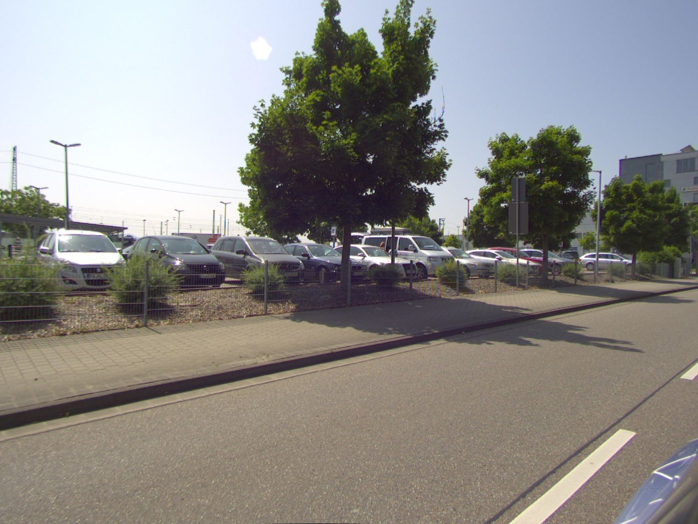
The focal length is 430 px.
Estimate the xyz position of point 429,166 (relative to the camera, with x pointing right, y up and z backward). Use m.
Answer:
(2.26, 2.60, -12.43)

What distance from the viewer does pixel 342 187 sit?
40.8ft

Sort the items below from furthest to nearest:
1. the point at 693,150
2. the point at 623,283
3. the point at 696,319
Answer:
the point at 693,150 > the point at 623,283 > the point at 696,319

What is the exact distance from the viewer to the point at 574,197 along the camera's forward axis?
19.2 m

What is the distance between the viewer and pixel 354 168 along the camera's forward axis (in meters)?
10.3

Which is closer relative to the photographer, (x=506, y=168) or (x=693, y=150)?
(x=506, y=168)

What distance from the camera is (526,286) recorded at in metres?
17.7

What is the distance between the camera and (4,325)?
6.46m

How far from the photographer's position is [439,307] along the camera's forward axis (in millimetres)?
11213

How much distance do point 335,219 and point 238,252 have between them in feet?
14.5

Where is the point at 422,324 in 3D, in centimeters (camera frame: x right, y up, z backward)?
(143, -119, -871)

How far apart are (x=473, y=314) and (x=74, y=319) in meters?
8.25

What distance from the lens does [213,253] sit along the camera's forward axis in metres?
12.6

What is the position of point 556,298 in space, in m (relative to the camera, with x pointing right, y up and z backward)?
(6.63, -1.13, -14.40)

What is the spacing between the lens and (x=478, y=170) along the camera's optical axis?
21.5m

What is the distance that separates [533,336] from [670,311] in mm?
6985

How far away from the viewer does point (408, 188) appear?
12.4m

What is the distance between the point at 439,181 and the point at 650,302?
825 cm

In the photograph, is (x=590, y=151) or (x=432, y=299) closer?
(x=432, y=299)

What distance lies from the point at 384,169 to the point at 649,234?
82.8 feet

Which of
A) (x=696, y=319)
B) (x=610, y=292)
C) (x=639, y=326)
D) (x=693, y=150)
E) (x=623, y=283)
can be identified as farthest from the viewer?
(x=693, y=150)

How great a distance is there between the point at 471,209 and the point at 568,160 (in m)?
44.2
